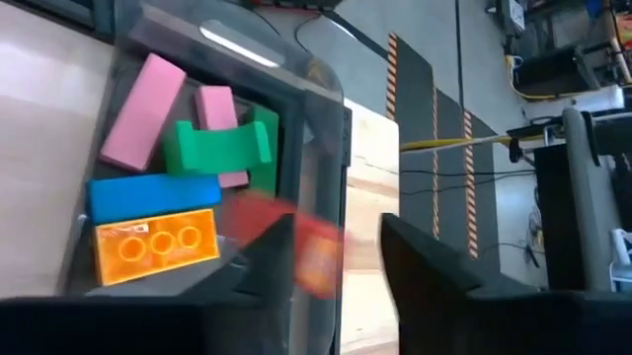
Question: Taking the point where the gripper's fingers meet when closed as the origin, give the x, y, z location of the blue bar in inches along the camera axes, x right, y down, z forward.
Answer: -4.5, -0.2, 3.3

